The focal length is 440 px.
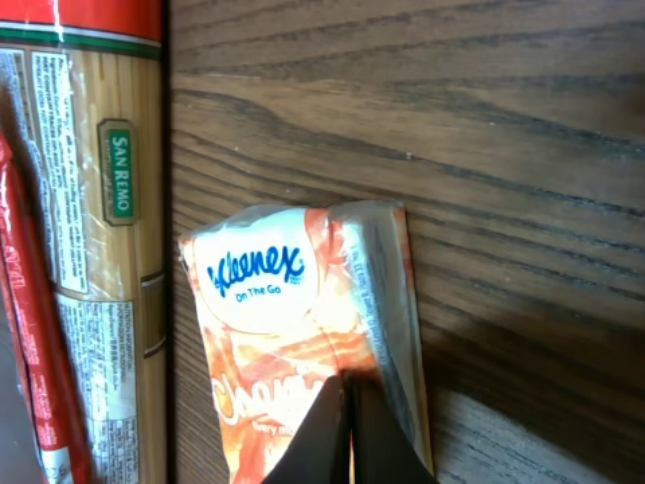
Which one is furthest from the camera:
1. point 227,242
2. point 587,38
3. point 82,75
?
point 82,75

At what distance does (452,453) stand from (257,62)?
0.11 m

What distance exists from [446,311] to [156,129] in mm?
110

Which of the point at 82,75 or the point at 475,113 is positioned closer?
the point at 475,113

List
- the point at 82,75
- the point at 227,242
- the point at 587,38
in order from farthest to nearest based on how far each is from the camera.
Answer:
1. the point at 82,75
2. the point at 227,242
3. the point at 587,38

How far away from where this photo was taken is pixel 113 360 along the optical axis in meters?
0.16

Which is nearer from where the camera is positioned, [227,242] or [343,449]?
[343,449]

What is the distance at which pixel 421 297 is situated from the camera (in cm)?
9.9

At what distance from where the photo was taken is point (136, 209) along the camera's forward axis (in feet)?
0.48

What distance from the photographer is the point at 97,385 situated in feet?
0.53

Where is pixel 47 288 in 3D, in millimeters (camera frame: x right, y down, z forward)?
(-93, 16, 155)

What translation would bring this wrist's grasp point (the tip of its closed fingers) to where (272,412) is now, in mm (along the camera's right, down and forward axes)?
(-19, 6, 9)

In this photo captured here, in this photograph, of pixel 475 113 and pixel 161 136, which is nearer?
pixel 475 113

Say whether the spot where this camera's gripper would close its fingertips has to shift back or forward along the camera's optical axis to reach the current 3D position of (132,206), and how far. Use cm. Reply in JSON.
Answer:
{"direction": "forward", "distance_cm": 5.2}

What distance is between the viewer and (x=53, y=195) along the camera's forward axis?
5.73 inches

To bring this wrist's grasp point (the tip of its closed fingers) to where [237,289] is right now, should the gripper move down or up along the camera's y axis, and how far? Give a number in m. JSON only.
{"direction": "up", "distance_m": 0.024}

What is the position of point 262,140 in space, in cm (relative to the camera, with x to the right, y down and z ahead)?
(-1.6, -2.8, 12.4)

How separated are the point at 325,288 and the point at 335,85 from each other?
0.05 metres

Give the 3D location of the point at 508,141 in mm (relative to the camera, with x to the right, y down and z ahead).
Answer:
(36, -19, 81)

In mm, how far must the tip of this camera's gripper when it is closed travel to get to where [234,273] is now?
38

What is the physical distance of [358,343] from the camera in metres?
0.09

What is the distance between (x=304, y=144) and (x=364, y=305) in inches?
1.94

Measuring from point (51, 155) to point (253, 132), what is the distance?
0.07 metres

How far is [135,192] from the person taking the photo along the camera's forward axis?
146mm

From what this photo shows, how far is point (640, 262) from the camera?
0.07 meters

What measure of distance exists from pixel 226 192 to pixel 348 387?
0.08 metres

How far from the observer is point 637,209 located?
6.9 centimetres
